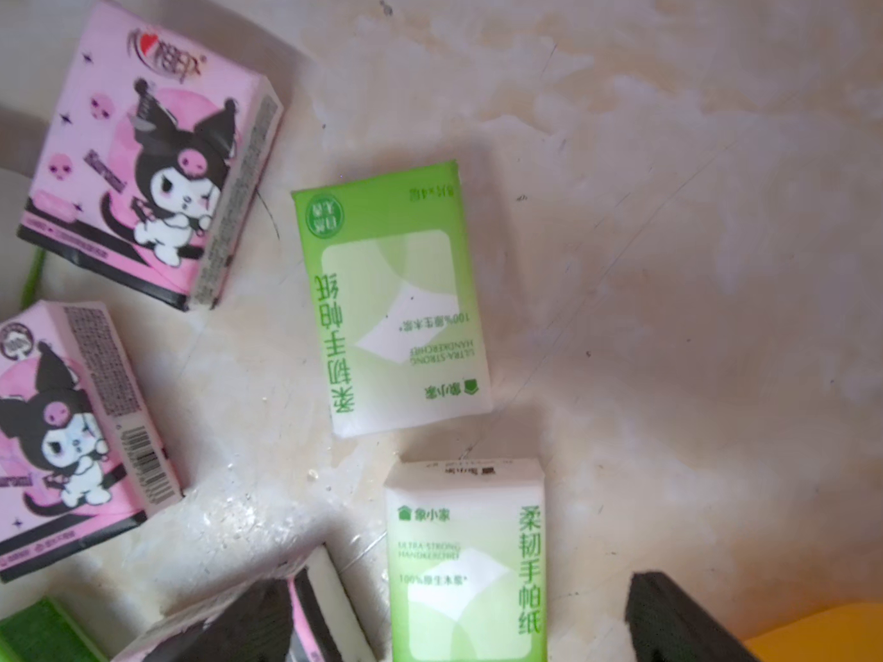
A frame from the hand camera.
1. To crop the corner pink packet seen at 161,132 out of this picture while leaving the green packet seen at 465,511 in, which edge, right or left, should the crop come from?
Left
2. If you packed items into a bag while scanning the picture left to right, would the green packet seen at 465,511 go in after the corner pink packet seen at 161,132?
Yes
